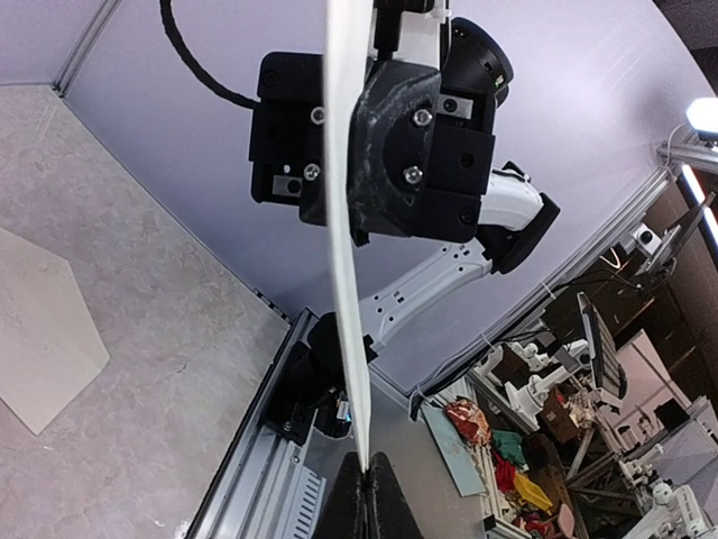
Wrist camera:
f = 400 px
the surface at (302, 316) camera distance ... 73.3cm
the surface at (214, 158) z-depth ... 67.3cm
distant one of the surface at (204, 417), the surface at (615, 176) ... the surface at (615, 176)
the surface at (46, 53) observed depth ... 52.3cm
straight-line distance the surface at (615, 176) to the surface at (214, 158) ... 73.7cm
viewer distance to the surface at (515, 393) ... 123.7cm
